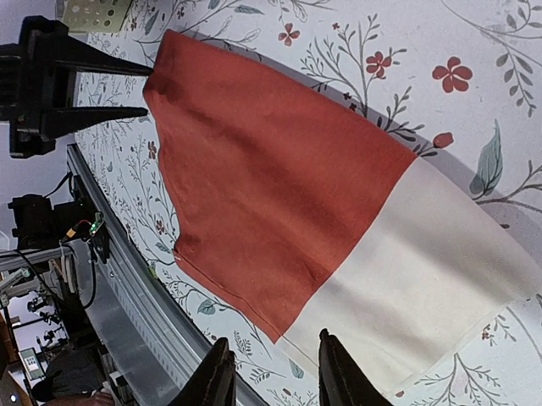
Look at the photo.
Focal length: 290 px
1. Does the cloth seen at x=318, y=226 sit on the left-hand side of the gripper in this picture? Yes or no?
No
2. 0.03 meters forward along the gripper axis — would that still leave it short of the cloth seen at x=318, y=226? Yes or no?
Yes
